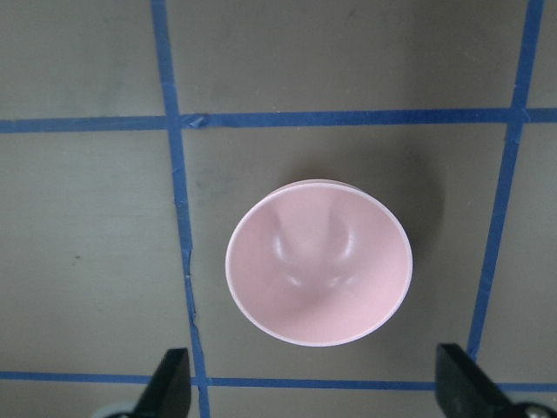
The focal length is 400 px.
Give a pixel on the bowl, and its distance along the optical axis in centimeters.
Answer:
(319,264), 30.4 centimeters

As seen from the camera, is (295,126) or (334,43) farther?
(295,126)

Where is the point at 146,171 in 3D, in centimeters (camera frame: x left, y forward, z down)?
(9.4, 28.7, -2.7)

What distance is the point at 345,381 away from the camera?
1.148 feet

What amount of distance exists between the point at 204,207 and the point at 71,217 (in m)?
0.103

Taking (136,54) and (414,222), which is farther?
(414,222)

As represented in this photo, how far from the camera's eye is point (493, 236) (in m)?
0.287

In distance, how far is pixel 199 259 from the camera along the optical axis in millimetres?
312

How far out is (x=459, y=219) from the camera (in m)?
0.284

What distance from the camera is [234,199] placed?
0.954 feet

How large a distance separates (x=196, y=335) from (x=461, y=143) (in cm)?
25.4

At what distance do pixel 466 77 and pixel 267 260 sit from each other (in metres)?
0.177

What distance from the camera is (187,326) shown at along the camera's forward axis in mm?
338

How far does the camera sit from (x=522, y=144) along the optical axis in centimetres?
26.1

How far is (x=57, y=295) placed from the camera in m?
0.334

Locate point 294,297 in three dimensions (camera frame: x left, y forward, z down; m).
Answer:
(-0.011, 0.299, 0.064)

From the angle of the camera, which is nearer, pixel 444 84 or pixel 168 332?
pixel 444 84

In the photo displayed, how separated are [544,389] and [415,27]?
31.3 centimetres
